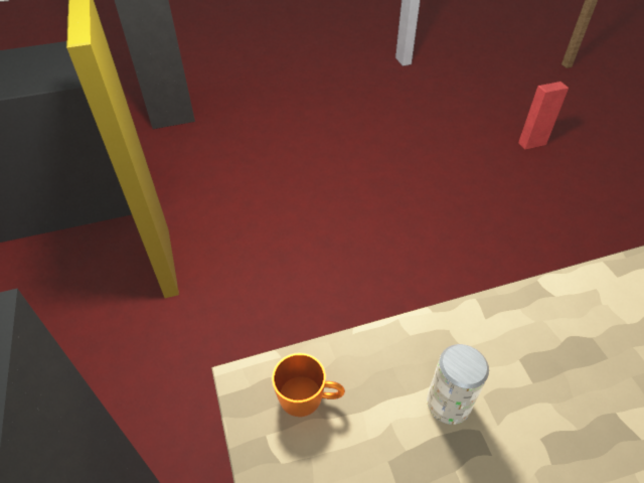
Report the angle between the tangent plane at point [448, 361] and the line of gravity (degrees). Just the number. 88
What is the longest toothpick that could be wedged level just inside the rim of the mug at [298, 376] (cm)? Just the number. 7.3
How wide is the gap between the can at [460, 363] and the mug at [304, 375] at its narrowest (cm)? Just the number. 12.5
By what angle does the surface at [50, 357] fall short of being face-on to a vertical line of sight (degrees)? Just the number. 90
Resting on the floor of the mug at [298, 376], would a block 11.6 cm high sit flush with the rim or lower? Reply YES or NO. NO
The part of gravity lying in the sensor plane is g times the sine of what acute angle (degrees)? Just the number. 43
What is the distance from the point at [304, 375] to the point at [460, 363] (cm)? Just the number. 24.6
